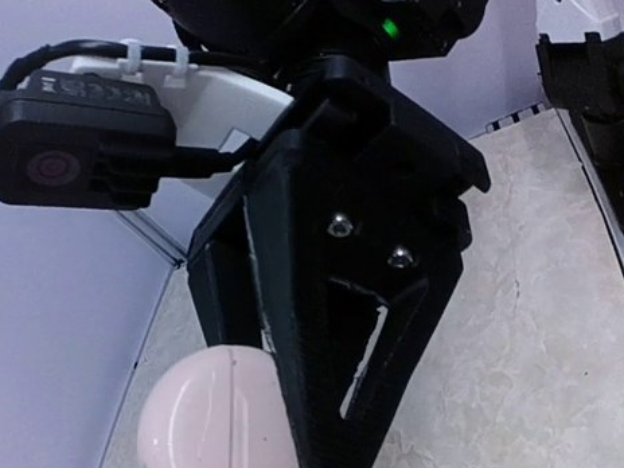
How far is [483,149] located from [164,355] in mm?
550

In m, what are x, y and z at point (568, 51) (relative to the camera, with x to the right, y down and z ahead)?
(0.207, -0.151, 0.329)

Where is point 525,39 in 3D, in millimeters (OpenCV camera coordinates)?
(279, -258, 548)

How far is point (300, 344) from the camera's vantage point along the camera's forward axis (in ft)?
0.337

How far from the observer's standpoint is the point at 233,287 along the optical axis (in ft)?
0.454

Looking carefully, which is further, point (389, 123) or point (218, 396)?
point (389, 123)

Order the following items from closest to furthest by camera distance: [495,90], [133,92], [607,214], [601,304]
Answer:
[133,92], [601,304], [607,214], [495,90]

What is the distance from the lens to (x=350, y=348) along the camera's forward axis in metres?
0.131

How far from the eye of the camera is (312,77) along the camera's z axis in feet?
0.418

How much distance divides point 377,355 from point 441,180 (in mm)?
53

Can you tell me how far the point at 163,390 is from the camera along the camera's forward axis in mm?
98

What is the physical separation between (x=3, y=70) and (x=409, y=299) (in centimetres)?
84.3

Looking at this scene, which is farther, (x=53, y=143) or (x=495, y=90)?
(x=495, y=90)

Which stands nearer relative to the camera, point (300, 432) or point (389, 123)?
point (300, 432)

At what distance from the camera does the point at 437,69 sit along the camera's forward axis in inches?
23.63

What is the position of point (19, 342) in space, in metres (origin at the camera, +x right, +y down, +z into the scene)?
(-0.446, 0.158, 0.616)

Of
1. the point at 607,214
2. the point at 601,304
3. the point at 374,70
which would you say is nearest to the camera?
the point at 374,70

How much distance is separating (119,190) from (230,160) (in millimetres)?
36

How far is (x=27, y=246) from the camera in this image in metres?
0.683

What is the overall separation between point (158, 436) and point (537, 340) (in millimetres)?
347

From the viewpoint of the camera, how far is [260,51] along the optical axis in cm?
18.5

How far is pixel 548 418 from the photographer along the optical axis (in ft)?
1.007

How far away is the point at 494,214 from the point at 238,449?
44.4cm
